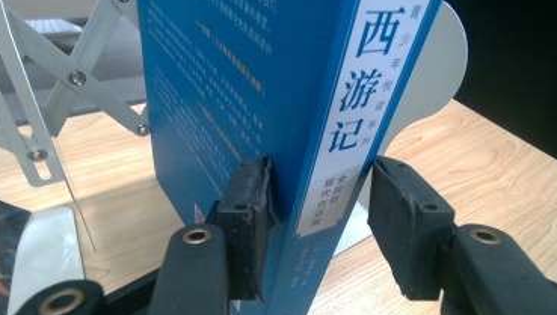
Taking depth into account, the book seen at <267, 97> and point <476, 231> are 59mm apart.
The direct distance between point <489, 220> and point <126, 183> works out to 328mm.
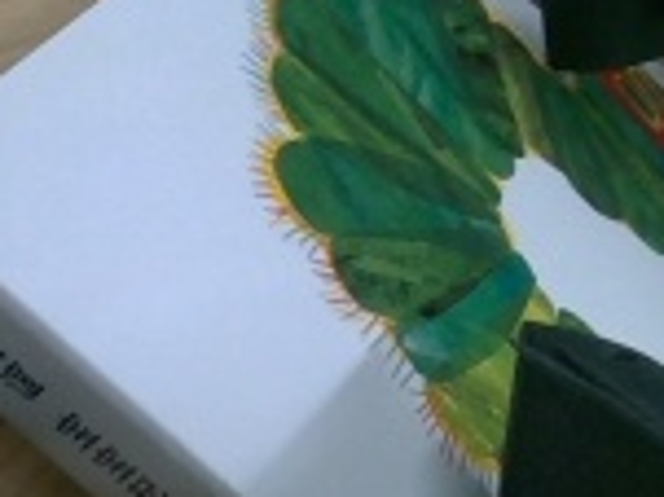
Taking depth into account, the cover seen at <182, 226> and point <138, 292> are 10mm apart.
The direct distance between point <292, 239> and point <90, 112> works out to 25mm.
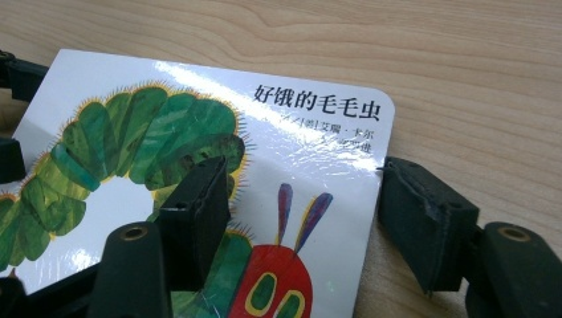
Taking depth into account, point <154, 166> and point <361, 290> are 87mm apart.
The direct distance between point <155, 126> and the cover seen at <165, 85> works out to 21mm.
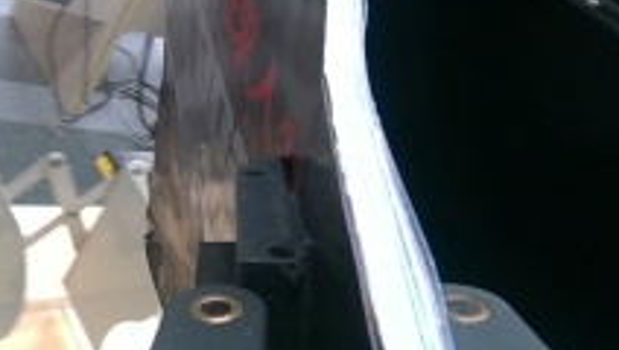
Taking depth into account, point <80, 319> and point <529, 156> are 1093mm apart.
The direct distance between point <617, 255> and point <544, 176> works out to 200mm.
